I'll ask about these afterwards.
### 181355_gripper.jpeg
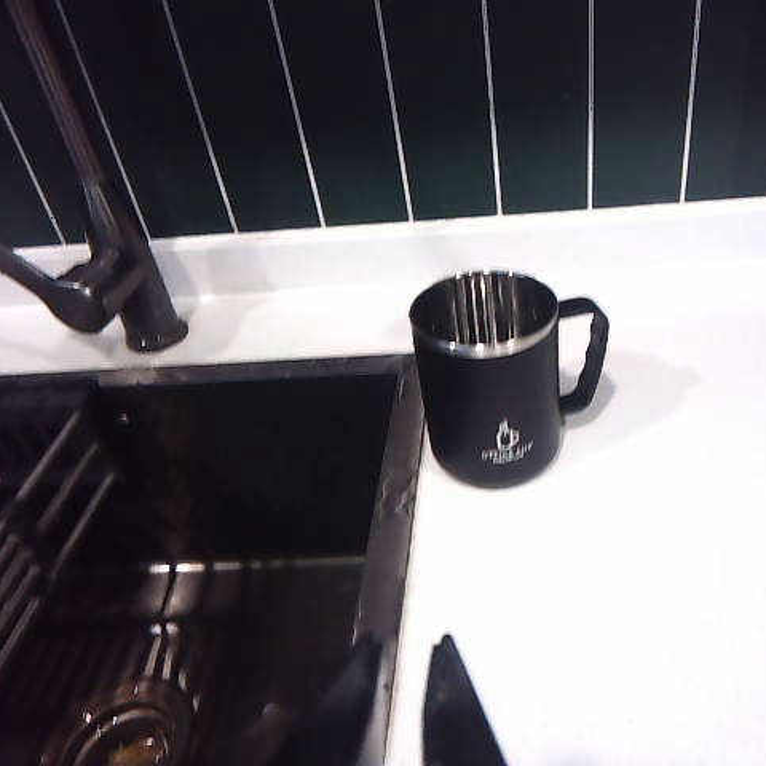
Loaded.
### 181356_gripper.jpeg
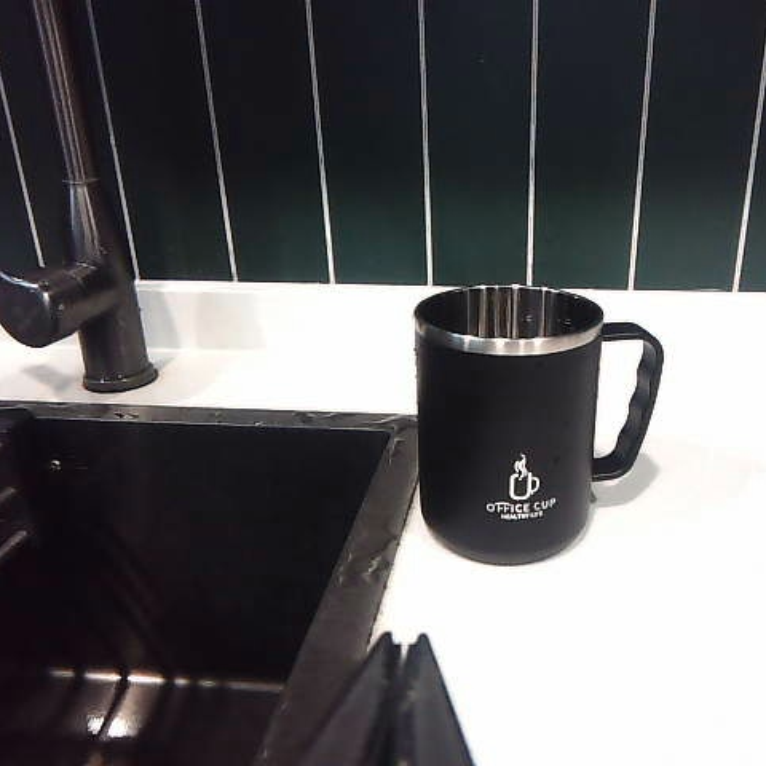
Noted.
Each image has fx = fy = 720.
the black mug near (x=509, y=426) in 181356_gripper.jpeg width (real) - 11.4 centimeters.
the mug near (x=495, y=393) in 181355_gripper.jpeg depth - 39.3 centimeters.
